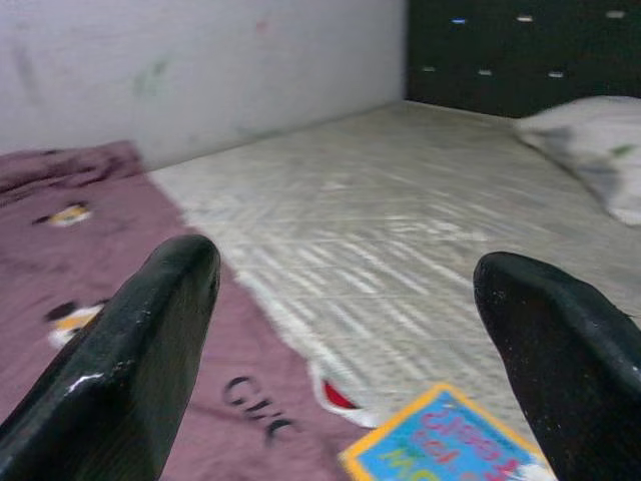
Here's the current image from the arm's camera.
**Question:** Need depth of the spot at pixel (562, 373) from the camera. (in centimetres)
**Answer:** 7.0 cm from the camera.

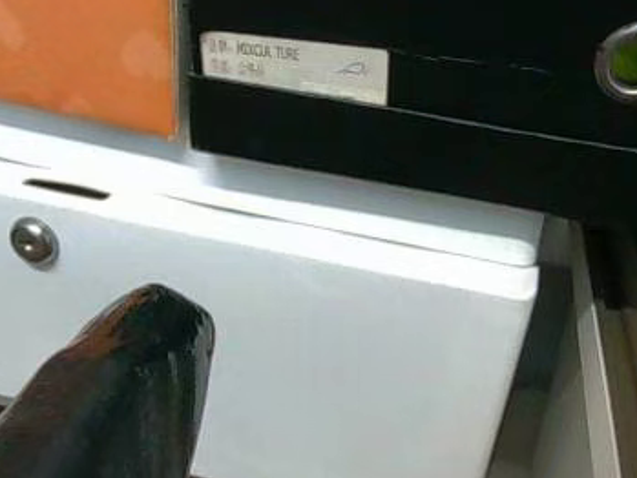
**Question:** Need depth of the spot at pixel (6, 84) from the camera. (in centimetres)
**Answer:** 31.8 cm from the camera.

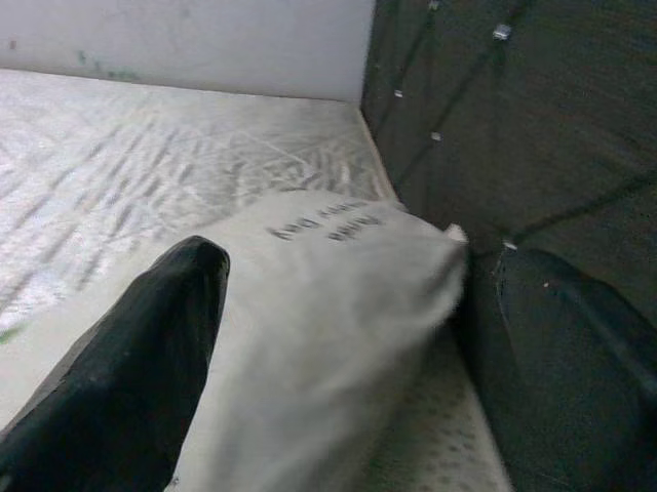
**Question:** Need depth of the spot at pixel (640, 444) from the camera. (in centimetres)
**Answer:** 6.0 cm from the camera.

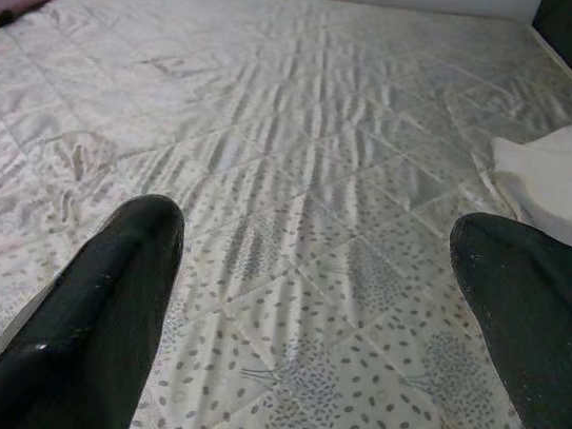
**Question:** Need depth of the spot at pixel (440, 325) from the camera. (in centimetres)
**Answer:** 46.0 cm from the camera.

